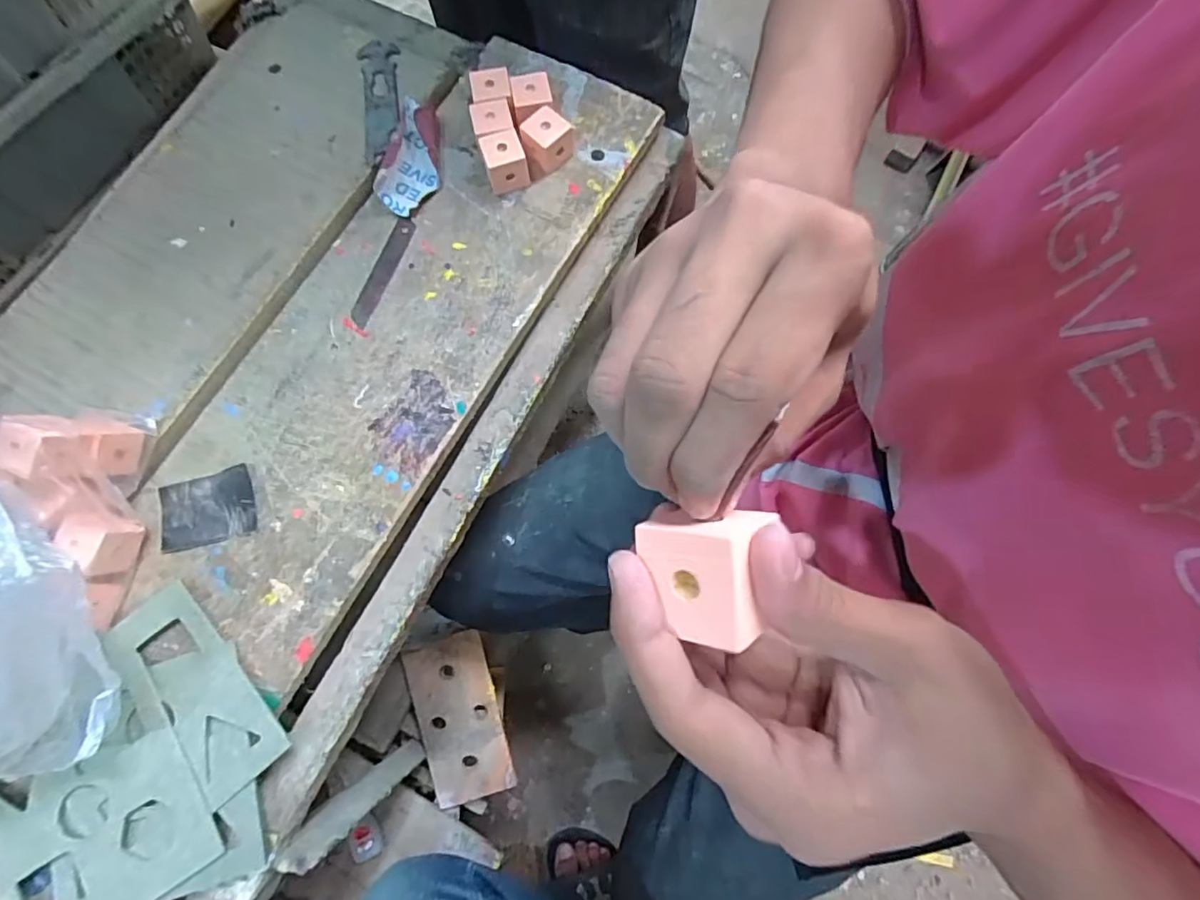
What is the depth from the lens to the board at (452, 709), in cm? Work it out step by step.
Edges: (439, 639), (479, 799)
True size across the line of sight ≈ 19.1 cm
Apparent size = √((479 − 439)² + (799 − 639)²) = 165 px
Focal length ≈ 570 px
Depth = focal length × true size ÷ apparent size = 570 × 19.1 ÷ 165 = 66.0 cm
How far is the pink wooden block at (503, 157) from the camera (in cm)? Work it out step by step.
Edges: (496, 132), (514, 191)
True size across the line of sight ≈ 5.0 cm
Apparent size = √((514 − 496)² + (191 − 132)²) = 62 px
Depth = focal length × true size ÷ apparent size = 570 × 5.0 ÷ 62 = 46.0 cm
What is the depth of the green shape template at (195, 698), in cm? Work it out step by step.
Edges: (138, 607), (258, 776)
True size across the line of sight ≈ 13.4 cm
Apparent size = √((258 − 138)² + (776 − 607)²) = 207 px
Depth = focal length × true size ÷ apparent size = 570 × 13.4 ÷ 207 = 36.9 cm
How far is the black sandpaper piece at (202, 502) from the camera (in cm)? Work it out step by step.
Edges: (161, 524), (256, 497)
True size across the line of sight ≈ 7.0 cm
Apparent size = √((256 − 161)² + (524 − 497)²) = 99 px
Depth = focal length × true size ÷ apparent size = 570 × 7.0 ÷ 99 = 40.3 cm
